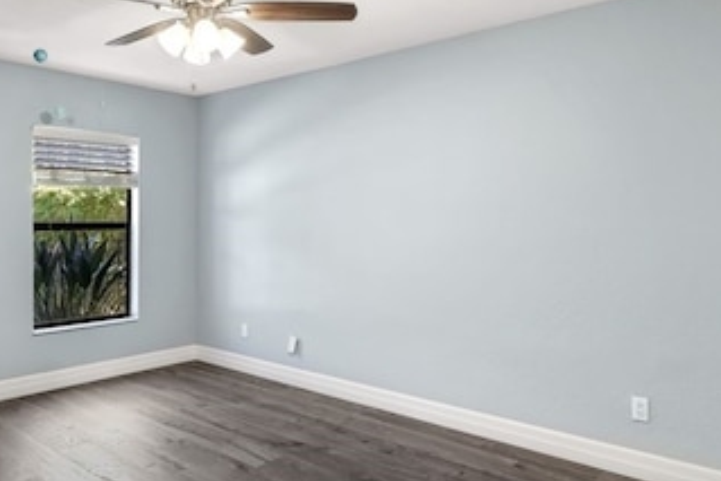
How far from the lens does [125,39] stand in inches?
107

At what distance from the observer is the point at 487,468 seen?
10.8 feet

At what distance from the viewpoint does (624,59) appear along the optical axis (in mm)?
3317

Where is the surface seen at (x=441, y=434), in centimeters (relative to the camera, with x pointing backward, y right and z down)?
(-379, 48, 123)

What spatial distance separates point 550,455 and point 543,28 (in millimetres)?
2456

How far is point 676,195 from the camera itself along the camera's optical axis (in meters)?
3.18

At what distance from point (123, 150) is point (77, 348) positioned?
1732mm

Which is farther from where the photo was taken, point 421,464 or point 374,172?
point 374,172

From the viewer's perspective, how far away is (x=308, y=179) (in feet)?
15.2

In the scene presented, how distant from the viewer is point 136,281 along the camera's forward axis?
4.92m

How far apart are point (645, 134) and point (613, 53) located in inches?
18.7

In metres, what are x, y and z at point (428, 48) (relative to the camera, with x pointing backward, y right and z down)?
(-3.98, 0.41, -1.28)

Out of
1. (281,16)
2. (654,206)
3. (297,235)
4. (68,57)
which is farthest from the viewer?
(297,235)

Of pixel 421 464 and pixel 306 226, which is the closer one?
pixel 421 464

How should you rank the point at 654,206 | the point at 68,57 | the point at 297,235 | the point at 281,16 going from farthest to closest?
the point at 297,235 → the point at 68,57 → the point at 654,206 → the point at 281,16

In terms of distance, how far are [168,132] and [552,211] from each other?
3.39 metres

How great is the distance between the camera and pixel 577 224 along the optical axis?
3467 mm

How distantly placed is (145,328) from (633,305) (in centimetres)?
377

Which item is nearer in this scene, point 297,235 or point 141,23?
point 141,23

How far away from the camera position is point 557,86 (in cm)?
351

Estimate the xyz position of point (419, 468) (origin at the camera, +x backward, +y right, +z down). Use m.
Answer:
(-3.26, 0.29, 1.24)

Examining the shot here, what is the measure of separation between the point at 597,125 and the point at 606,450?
176 centimetres

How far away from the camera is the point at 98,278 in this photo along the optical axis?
480cm
